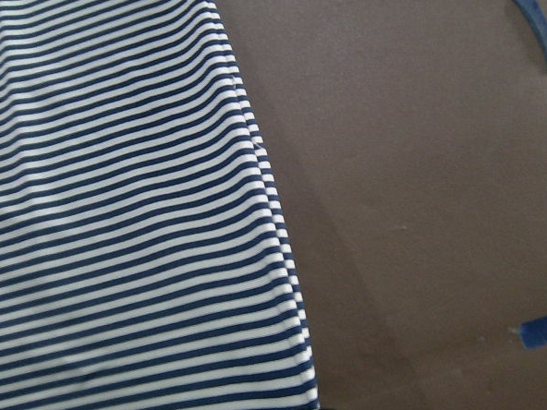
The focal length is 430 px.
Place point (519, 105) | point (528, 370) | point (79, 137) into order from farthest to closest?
1. point (79, 137)
2. point (519, 105)
3. point (528, 370)

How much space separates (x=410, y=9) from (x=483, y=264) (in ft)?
0.406

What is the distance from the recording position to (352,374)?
177 mm

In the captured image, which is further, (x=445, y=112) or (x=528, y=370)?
(x=445, y=112)

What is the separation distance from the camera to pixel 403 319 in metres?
0.178

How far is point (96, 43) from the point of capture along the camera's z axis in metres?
0.226

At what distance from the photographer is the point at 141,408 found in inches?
6.84

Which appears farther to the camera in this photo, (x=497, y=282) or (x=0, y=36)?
(x=0, y=36)

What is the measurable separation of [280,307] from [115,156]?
109mm

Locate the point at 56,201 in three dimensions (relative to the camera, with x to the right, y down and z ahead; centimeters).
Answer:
(-10.4, -0.2, 20.5)

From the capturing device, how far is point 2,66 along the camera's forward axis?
0.228m

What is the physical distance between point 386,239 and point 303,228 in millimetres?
37

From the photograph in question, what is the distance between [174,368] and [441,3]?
20.5 centimetres

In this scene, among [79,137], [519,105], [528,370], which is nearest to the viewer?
[528,370]

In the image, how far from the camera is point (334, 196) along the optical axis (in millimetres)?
192

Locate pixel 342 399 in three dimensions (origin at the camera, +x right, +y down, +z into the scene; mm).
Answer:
(28, 80, 176)

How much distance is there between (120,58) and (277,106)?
3.45 inches

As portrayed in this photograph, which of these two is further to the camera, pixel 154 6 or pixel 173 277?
pixel 154 6

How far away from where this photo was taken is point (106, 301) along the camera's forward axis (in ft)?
0.622

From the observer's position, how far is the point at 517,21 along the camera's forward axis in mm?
195

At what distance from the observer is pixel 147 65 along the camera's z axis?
21.8cm

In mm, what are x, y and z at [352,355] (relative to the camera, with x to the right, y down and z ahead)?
(33, 63, 179)

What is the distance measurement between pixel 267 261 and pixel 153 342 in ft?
0.193
